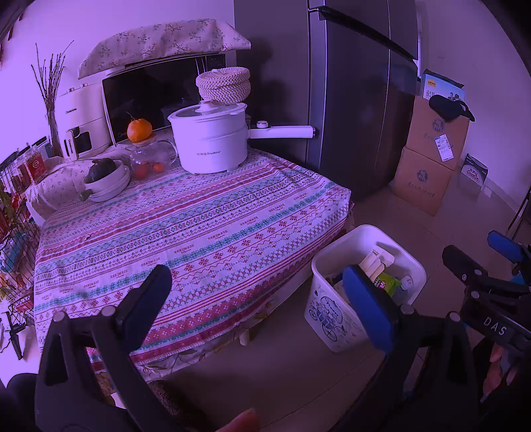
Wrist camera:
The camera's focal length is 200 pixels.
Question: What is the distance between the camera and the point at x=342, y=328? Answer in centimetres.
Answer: 34.6

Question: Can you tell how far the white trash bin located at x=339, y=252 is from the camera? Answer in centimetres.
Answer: 44.7

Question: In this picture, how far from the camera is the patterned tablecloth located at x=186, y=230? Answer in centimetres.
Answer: 40.4

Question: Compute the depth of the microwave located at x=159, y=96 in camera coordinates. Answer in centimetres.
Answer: 55.7

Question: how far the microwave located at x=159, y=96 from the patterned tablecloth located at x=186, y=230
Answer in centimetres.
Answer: 48.3

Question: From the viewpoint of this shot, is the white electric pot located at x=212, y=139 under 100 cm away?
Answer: yes

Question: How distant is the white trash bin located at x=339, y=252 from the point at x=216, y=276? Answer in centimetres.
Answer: 29.2

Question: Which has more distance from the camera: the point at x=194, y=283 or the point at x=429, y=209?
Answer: point at x=429, y=209

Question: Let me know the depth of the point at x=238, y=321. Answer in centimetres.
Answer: 28.2

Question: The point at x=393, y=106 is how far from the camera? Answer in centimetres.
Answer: 70.9

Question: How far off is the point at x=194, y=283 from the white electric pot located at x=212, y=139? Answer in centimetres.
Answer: 35.3

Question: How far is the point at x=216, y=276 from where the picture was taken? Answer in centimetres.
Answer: 31.3

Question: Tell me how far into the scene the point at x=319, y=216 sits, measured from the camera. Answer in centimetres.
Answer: 40.4

